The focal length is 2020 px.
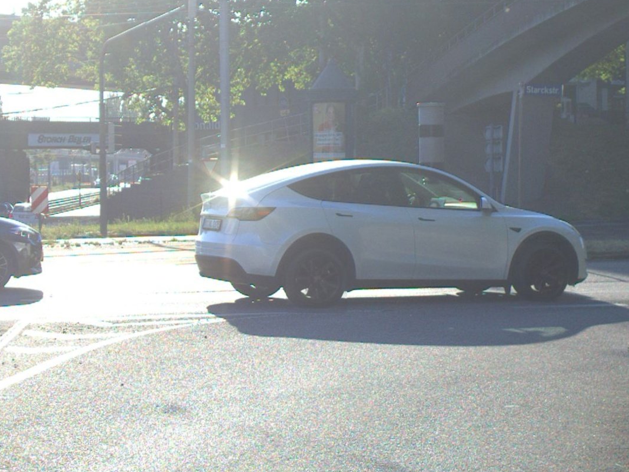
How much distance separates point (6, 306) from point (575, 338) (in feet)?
23.1

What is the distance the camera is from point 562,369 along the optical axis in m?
16.0

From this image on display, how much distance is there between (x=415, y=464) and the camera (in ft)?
35.1

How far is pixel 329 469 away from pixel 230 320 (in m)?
10.0

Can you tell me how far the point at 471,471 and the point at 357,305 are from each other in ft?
40.2

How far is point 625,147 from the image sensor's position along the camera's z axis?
7653 cm

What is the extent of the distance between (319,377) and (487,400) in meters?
1.69

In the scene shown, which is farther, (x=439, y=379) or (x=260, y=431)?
(x=439, y=379)

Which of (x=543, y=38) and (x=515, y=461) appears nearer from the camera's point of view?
(x=515, y=461)

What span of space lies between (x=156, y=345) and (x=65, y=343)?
811 millimetres

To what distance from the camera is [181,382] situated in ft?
48.2

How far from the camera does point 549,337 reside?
738 inches

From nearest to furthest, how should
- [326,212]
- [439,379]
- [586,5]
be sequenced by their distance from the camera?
[439,379] → [326,212] → [586,5]

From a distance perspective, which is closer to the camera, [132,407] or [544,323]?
[132,407]

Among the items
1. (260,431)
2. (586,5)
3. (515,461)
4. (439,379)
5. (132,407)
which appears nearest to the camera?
(515,461)

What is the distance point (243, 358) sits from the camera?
16606mm

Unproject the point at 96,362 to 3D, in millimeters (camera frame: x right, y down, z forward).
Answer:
(-1741, 1009, 16104)

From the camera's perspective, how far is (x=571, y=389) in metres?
14.6

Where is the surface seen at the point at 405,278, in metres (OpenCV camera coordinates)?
(1.03, 0.48, 22.81)

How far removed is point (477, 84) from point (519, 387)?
64.5 metres

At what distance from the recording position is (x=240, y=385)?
14.4 metres

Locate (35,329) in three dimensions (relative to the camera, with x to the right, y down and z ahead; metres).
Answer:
(-2.67, 0.89, 19.25)

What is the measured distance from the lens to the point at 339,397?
13.9 metres
